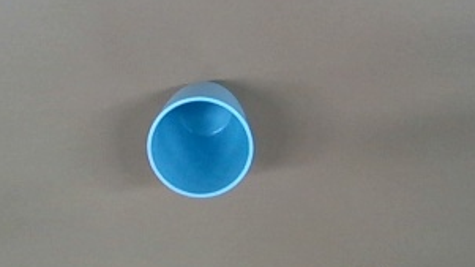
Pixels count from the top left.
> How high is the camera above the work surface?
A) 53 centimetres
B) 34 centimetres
A)
